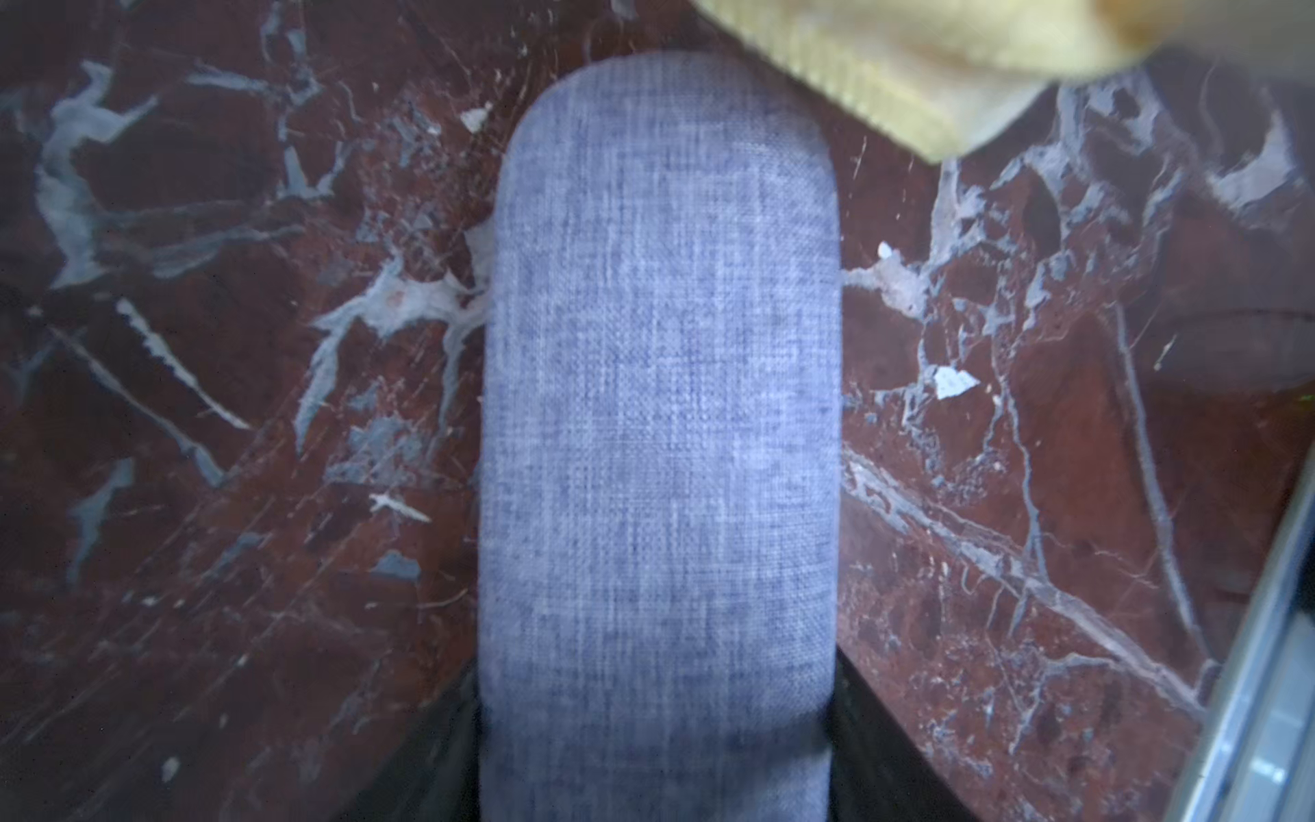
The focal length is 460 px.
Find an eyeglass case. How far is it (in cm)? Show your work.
Pixel: (658, 427)
Edge pixels: (482, 436), (840, 439)
Size in the image = sqrt((840 - 482)^2 + (439 - 436)^2) = 358 px
True size: about 5.9 cm
Depth = focal length * true size / size in the image = 460 * 5.9 / 358 = 7.6 cm
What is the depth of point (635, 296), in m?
0.07
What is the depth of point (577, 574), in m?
0.07
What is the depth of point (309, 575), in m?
0.10
